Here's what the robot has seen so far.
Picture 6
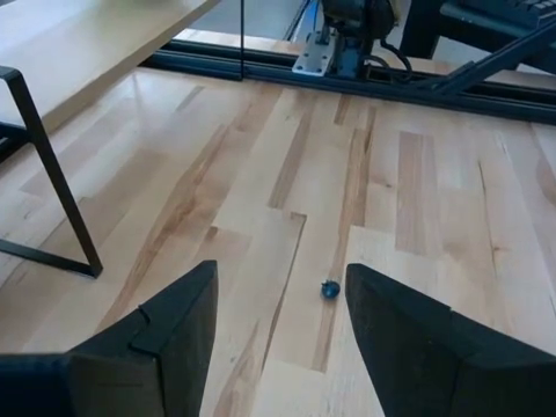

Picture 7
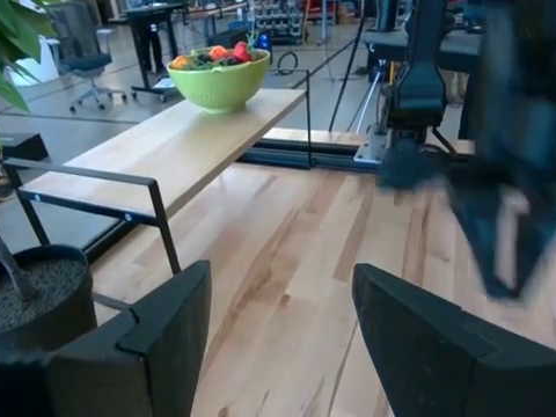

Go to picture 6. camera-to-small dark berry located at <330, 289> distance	12 in
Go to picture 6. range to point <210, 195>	16 in
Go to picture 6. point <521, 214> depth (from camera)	16 in
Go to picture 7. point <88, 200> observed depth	14 in
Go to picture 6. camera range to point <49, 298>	12 in
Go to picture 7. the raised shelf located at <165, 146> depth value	18 in
